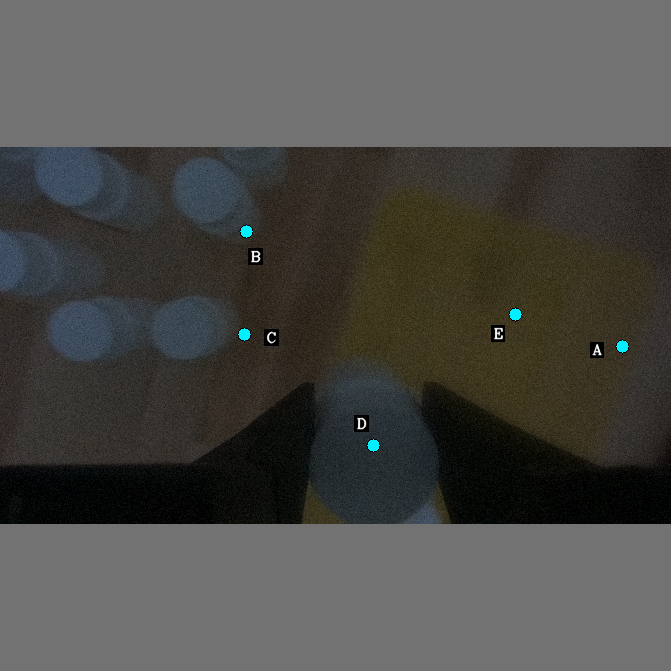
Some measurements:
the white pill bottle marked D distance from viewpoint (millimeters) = 87
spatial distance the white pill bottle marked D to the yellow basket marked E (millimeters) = 244
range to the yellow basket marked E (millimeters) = 282
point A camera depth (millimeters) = 290
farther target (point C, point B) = point C
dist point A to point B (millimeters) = 324
